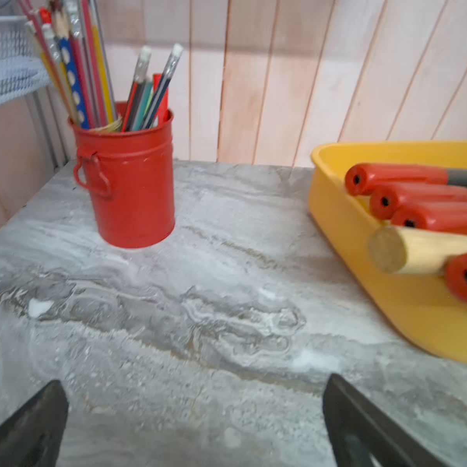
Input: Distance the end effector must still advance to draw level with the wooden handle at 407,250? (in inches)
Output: The wooden handle at 407,250: 2.1 inches.
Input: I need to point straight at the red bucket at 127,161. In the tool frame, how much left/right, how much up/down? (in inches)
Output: Shift 2.2 inches to the left and 1.7 inches up.
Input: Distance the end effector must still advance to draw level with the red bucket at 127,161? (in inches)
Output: The red bucket at 127,161: 6.4 inches.
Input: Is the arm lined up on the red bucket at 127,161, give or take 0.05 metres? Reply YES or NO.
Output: NO.
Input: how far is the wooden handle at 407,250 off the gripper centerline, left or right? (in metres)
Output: Close to 0.108 metres to the right.
